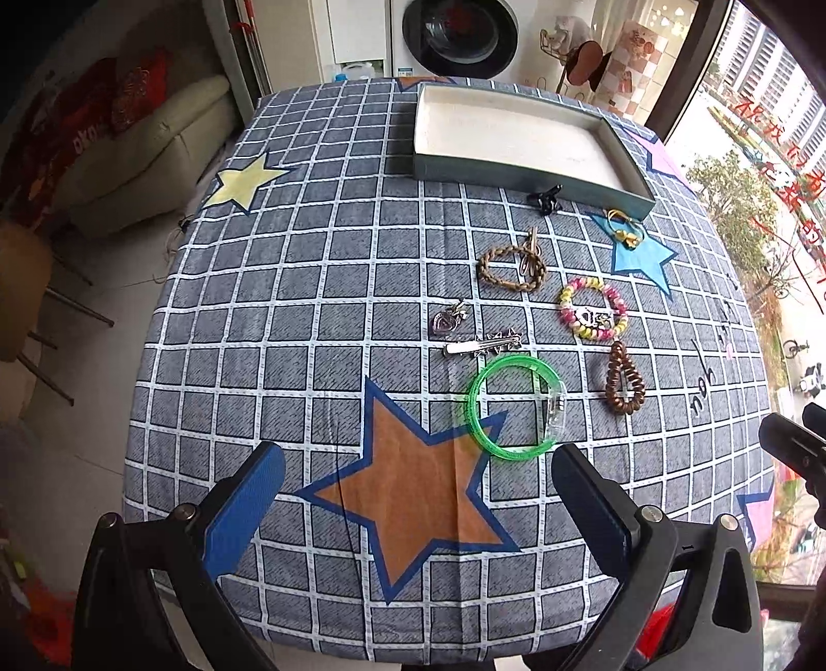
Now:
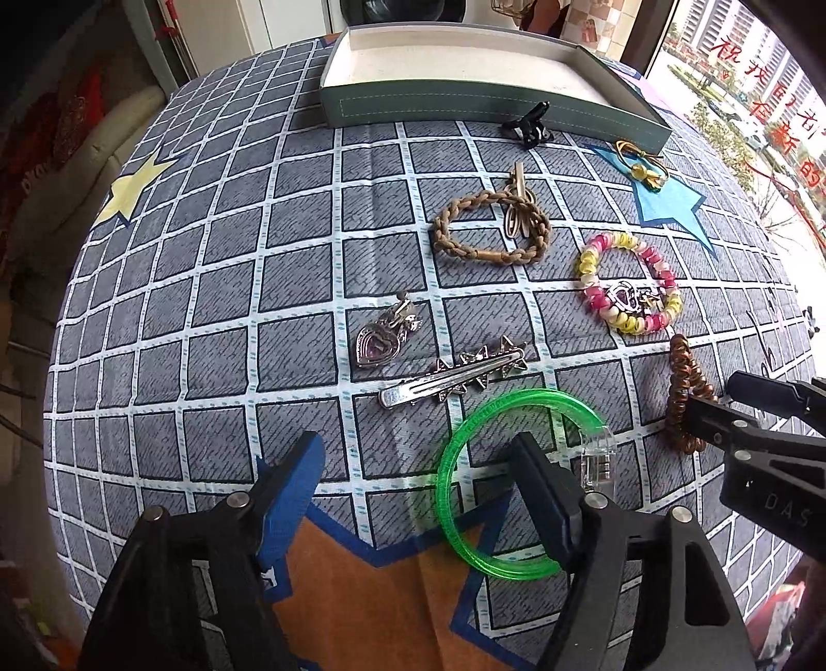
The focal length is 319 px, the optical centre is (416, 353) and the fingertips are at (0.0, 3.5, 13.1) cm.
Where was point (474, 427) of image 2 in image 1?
[490, 373]
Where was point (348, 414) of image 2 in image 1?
[425, 357]
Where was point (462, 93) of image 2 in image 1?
[505, 171]
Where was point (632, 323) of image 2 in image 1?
[588, 332]
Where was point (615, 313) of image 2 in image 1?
[577, 325]
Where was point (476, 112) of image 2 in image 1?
[513, 184]
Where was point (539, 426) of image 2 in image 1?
[525, 378]
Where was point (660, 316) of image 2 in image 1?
[608, 330]
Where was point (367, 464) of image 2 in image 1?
[432, 385]
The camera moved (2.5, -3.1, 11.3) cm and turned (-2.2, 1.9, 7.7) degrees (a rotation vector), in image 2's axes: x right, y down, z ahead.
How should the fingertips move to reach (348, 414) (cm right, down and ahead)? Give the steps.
Match in image 1: (425, 357)
Lens distortion: small
Corrected for the turn = (425, 357) rotated by (2.2, -1.9, -7.7) degrees = (414, 344)
Shift in y = 344 - 414 = -70 px
Pixels from centre = 344 - 353 = -9 px
Depth = (focal length · move down - pixels from centre · move ahead) / shift = (319 · (-3.1) - (-9) · 11.3) / (-70) = (-988.9 - (-101.7)) / (-70) = -887.2 / (-70) = 12.7 cm
Right of the camera = (x - centre x) · depth / focal length = (348 - 416) · 12.7 / 319 = -2.7 cm
Down from the camera = (y - centre y) · depth / focal length = (414 - 353) · 12.7 / 319 = 2.4 cm
From the fingertips = (right, down, depth) - fingertips = (-2.7, 2.4, 12.7) - (0.0, 3.5, 13.1) = (-2.7, -1.1, -0.4) cm
Is that point where the fingertips would close? maybe
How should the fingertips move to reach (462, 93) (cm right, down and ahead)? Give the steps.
Match in image 1: (505, 171)
Lens distortion: too large to triangulate
Depth ≈ 16.0 cm
Right of the camera ≈ 3.1 cm
Down from the camera ≈ -17.4 cm
From the fingertips = (right, down, depth) - fingertips = (3.1, -17.4, 16.0) - (0.0, 3.5, 13.1) = (3.1, -20.9, 2.9) cm
Is that point where the fingertips would close? no
